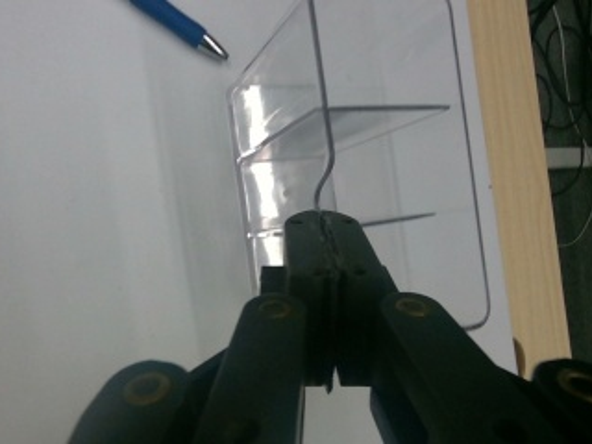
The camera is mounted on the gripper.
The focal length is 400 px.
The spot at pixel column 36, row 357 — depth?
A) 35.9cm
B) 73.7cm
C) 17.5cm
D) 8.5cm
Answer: C
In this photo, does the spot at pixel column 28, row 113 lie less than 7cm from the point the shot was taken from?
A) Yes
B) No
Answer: B
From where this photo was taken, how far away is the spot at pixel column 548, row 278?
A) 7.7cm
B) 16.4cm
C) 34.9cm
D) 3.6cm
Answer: C
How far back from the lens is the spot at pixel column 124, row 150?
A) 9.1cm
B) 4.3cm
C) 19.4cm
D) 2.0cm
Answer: C
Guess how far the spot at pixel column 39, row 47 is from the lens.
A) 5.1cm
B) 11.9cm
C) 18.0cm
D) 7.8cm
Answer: C
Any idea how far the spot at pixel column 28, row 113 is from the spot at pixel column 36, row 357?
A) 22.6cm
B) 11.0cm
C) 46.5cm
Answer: B
